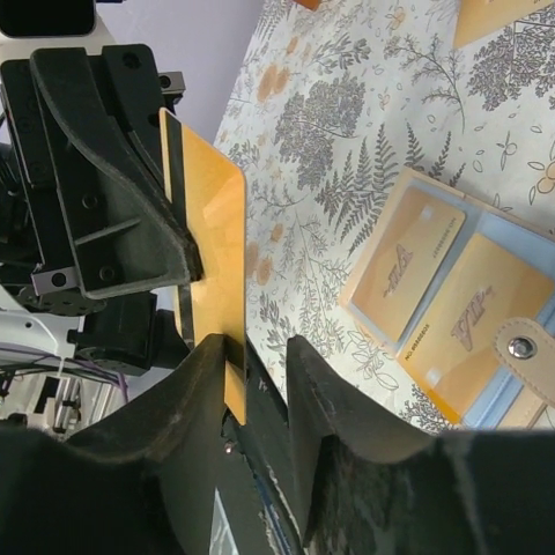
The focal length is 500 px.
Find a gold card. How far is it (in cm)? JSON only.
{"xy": [496, 289], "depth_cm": 24.2}
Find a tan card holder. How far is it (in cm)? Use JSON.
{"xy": [537, 355], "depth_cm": 19.1}
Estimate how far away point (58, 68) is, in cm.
19.4
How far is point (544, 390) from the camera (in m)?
0.197
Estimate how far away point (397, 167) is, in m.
0.343
